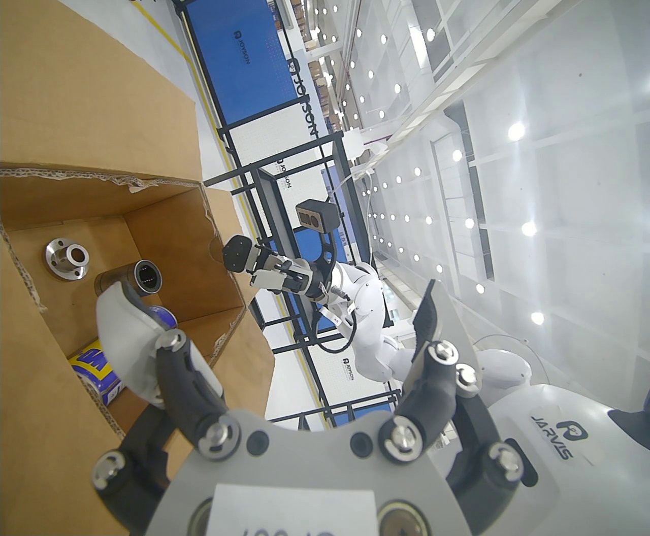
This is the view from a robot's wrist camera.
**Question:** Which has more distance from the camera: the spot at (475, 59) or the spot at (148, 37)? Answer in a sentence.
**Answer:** Ranking the spot at (148, 37) and the spot at (475, 59) by depth, the farther comes out as the spot at (475, 59).

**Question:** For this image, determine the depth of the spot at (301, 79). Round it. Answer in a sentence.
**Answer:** The camera is separated from the spot at (301, 79) by 2.8 m.

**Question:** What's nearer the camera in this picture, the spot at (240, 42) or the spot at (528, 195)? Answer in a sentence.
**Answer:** Depth-wise, of the spot at (240, 42) and the spot at (528, 195), the nearer is the spot at (240, 42).

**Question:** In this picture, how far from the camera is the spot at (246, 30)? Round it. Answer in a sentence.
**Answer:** The range from the camera to the spot at (246, 30) is 2.6 m.

